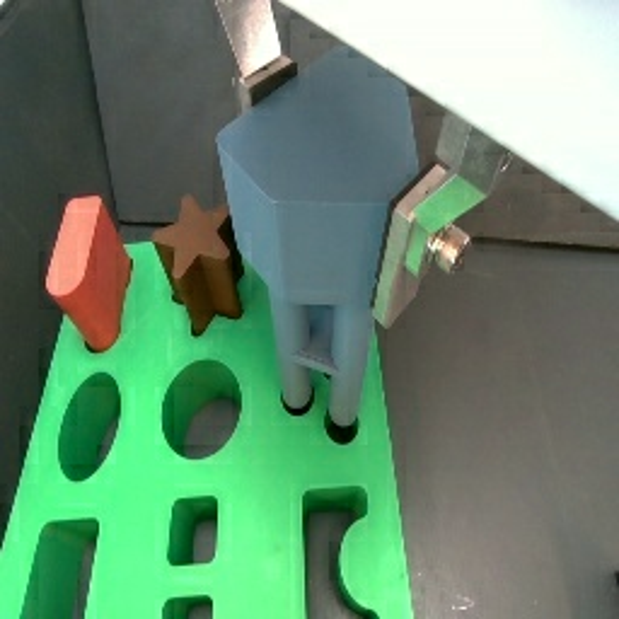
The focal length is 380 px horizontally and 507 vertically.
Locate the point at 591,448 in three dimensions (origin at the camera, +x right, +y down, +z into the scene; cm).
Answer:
(21.4, 7.6, 27.7)

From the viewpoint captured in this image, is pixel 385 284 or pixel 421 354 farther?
pixel 421 354

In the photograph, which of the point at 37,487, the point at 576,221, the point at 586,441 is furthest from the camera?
the point at 576,221

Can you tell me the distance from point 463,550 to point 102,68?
428 mm

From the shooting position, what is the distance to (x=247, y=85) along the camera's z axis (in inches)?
5.65

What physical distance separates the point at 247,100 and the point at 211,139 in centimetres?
23.2

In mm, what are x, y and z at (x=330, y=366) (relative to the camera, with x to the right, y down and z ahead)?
(15, 22, 204)

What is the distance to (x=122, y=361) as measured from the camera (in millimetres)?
265

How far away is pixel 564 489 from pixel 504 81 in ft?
0.917

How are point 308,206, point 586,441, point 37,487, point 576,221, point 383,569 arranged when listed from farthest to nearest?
point 576,221, point 586,441, point 37,487, point 383,569, point 308,206

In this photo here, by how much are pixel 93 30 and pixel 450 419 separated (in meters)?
0.405

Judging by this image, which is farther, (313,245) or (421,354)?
(421,354)

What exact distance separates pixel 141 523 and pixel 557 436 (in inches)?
11.54

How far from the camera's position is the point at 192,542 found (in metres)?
0.255

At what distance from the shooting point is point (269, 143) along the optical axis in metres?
0.138

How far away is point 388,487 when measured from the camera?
223 millimetres

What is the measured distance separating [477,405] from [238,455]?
0.614 ft

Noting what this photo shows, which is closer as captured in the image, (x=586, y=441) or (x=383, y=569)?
(x=383, y=569)

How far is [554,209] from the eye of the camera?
1.121ft

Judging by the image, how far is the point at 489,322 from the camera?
32.5 centimetres

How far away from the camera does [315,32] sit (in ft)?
1.089

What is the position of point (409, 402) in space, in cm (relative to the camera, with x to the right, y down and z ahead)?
(8.5, 5.3, 29.8)

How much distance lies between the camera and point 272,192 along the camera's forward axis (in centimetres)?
12.7
